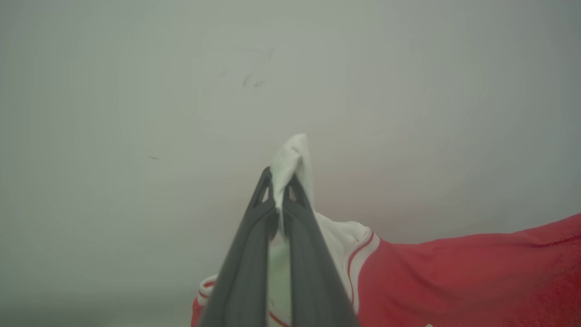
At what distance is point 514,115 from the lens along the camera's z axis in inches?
11.19

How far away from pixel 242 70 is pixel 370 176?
0.21m

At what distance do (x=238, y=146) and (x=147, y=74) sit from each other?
0.12 metres

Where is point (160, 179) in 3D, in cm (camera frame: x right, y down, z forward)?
(-16.5, 3.0, 28.4)

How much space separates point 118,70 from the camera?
9.13 inches

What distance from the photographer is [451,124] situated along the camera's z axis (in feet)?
0.91

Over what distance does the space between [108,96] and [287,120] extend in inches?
7.94

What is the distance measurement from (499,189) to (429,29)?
0.834ft

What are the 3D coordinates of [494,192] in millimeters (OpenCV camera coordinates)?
(308, 54, 322)

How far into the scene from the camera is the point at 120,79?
23.6 centimetres

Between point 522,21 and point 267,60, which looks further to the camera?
point 522,21

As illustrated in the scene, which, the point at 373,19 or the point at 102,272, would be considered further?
the point at 102,272

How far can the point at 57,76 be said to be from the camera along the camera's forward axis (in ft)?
0.75

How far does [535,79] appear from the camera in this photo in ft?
0.91

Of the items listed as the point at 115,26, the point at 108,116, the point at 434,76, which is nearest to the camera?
the point at 115,26

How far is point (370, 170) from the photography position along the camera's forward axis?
29.4cm

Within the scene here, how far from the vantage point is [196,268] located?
13.75 inches
